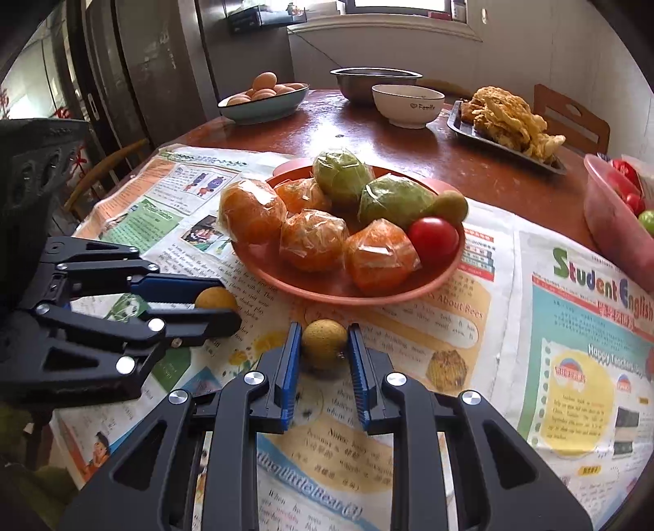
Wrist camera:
> Depth-wise, which is further back, the orange plate near (334, 286) or the steel bowl near (355, 81)?
the steel bowl
> Let me know the depth of the white bowl near (407, 105). In cm, please.
27.8 centimetres
> How wide does the small yellow-brown fruit near (323, 338) measure in cm?
2.0 centimetres
> What's the spatial distance between the red tomato near (434, 238) and the small yellow-brown fruit near (323, 338) in cm?
8.0 centimetres
